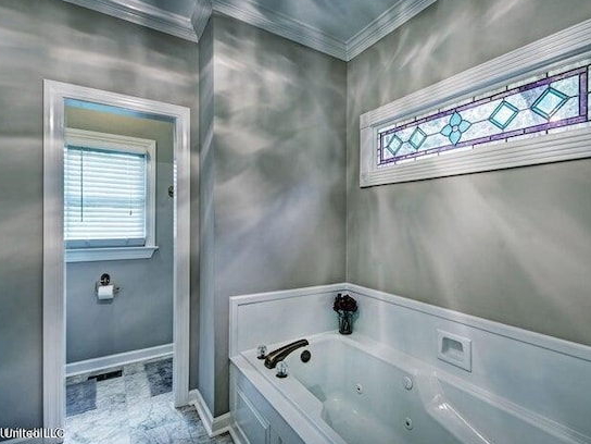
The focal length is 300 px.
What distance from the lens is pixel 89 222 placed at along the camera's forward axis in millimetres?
2807

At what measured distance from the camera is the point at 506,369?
133 centimetres

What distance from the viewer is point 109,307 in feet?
9.30

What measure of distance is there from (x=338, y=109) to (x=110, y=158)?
213 centimetres

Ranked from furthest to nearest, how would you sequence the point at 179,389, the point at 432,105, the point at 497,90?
the point at 179,389
the point at 432,105
the point at 497,90

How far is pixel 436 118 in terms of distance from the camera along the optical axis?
175 centimetres

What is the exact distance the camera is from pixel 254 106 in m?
2.02

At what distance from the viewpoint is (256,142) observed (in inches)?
79.5

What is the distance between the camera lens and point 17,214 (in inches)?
69.2

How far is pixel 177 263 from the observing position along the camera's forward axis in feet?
7.03

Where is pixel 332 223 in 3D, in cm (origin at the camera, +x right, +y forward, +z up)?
(30, 232, -1)

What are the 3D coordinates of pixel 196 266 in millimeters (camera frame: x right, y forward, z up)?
(-701, 2192, -314)

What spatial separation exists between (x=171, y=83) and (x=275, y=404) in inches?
82.0

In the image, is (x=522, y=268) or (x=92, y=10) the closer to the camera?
(x=522, y=268)

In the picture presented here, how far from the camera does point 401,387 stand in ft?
5.37

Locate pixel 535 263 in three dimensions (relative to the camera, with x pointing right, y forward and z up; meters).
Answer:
(1.07, 1.26, -0.19)

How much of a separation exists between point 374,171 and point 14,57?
2.18 m

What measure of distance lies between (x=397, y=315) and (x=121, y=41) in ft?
8.10

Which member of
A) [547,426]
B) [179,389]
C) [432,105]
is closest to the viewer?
[547,426]

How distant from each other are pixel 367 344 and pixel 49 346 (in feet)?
6.24

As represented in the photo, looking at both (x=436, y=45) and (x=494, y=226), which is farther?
(x=436, y=45)

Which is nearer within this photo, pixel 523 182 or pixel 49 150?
pixel 523 182

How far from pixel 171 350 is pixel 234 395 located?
146cm
